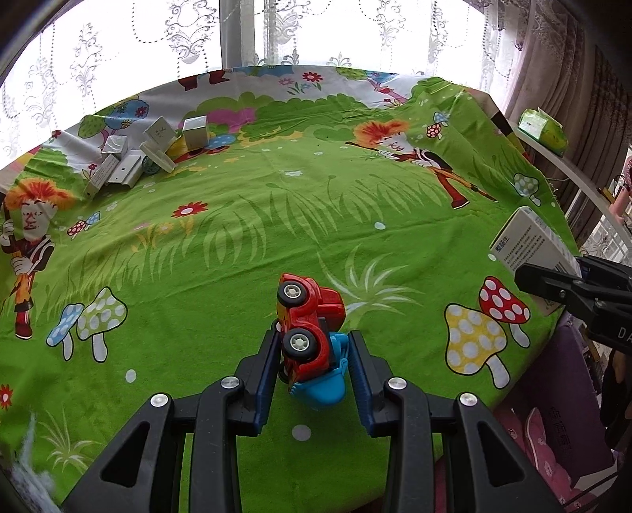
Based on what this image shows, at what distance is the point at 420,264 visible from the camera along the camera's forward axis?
0.603ft

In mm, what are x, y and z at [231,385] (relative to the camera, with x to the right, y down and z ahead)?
(-28, 39, 75)

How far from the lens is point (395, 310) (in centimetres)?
15.7

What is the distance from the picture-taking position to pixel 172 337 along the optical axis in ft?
0.45

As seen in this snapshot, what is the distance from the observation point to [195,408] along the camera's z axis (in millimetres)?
67

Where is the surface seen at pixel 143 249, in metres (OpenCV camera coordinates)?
(-0.157, -0.022, 0.188)

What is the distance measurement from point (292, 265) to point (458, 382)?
144 mm

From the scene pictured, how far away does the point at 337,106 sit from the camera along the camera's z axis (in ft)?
1.32

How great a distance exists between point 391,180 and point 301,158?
0.12 metres

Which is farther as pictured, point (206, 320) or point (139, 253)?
point (139, 253)

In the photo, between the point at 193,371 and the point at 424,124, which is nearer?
the point at 193,371

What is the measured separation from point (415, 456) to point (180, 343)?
0.471 feet

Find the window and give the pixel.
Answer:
(245,35)

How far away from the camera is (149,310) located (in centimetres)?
14.9

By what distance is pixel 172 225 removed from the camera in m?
0.20

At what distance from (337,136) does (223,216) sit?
0.27 metres

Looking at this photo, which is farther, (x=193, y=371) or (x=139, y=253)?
(x=139, y=253)

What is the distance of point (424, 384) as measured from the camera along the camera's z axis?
12.5 centimetres
